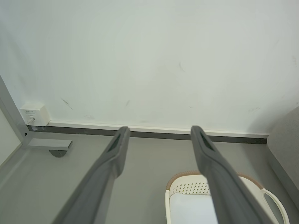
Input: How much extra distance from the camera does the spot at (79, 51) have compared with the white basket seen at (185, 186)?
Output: 8.9cm.
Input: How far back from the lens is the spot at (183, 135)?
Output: 76.5cm.
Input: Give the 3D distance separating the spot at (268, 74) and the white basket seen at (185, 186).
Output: 53.6cm.
